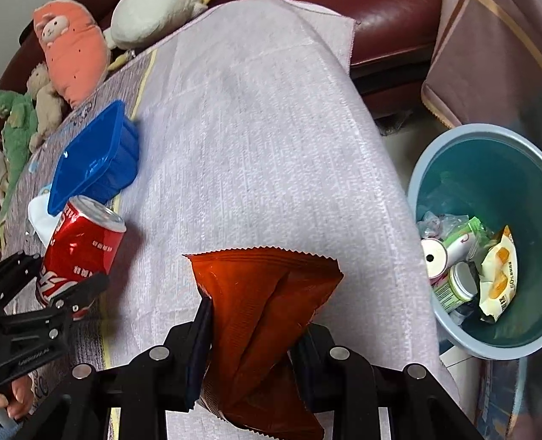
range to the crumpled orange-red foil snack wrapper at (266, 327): 9 cm
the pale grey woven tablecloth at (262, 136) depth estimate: 21 cm
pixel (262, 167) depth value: 20 cm
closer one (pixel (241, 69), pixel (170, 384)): pixel (170, 384)
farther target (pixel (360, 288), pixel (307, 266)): pixel (360, 288)
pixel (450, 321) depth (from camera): 17 cm
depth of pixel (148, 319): 19 cm
